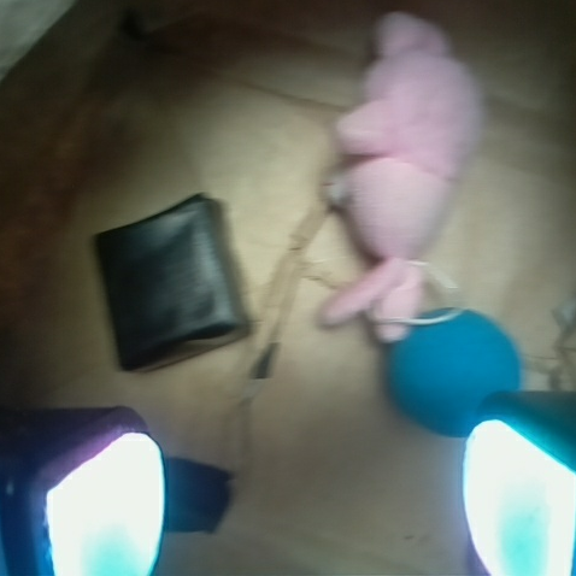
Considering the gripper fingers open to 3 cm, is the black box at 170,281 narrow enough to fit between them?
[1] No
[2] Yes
[1] No
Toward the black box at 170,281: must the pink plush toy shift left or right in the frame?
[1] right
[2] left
[2] left
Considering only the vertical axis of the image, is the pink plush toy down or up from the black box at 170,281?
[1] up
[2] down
[1] up
